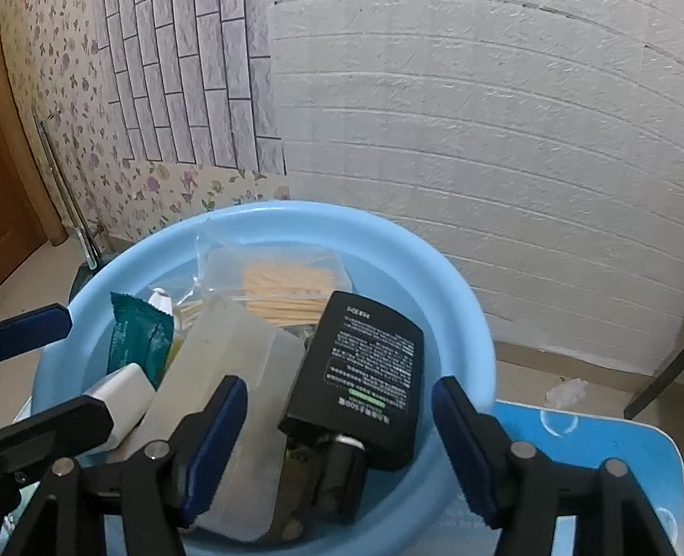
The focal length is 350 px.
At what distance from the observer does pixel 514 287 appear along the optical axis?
0.718 metres

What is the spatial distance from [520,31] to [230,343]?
60.1cm

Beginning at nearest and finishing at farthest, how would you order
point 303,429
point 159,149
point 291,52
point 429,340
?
point 303,429 < point 429,340 < point 291,52 < point 159,149

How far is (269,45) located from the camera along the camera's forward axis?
0.574m

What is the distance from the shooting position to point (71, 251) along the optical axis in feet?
4.614

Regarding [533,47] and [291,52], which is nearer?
[533,47]

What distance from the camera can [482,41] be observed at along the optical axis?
1.437ft

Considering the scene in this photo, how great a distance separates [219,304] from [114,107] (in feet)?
3.538

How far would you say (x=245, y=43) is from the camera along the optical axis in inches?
22.97

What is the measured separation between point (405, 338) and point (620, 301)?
742 millimetres

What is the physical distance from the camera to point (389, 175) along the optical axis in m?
0.678

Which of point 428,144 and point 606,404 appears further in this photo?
point 606,404

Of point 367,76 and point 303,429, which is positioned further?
point 367,76

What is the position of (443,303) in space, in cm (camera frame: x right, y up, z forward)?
(5.6, -1.4, 18.4)

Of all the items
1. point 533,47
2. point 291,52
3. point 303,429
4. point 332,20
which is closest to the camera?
point 303,429

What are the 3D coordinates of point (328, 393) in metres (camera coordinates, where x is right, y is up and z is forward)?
(-0.006, -0.049, 0.140)

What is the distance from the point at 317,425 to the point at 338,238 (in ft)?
0.483

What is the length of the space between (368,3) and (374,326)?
577 millimetres

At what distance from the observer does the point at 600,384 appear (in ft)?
2.511

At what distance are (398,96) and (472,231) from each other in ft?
1.021

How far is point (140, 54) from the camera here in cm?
66.9

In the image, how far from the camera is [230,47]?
599 mm

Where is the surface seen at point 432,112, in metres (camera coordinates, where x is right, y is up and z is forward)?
(0.164, 0.300, 0.560)
